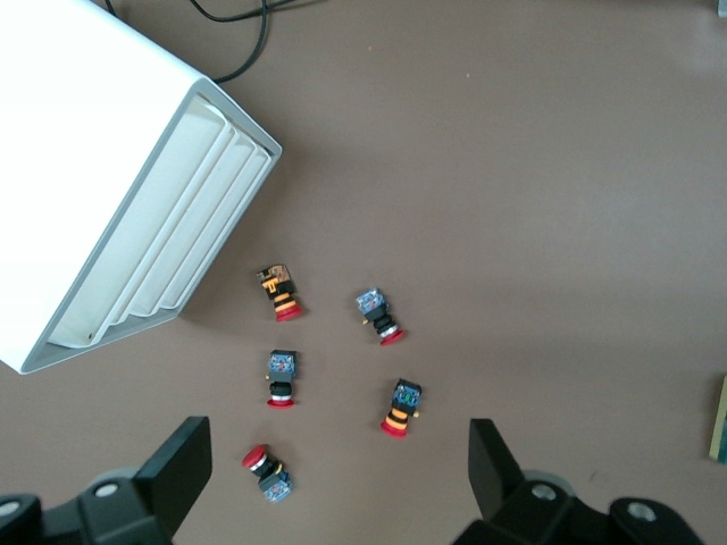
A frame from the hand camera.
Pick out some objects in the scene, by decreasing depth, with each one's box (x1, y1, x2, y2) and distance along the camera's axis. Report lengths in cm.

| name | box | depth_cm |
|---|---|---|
| small toy figure | [242, 445, 292, 503] | 62.5 |
| small toy figure | [266, 350, 298, 410] | 61.5 |
| small toy figure | [381, 378, 421, 438] | 60.9 |
| small toy figure | [356, 287, 404, 345] | 60.3 |
| small toy figure | [257, 265, 302, 322] | 59.7 |
| white plastic box | [0, 0, 282, 374] | 33.4 |

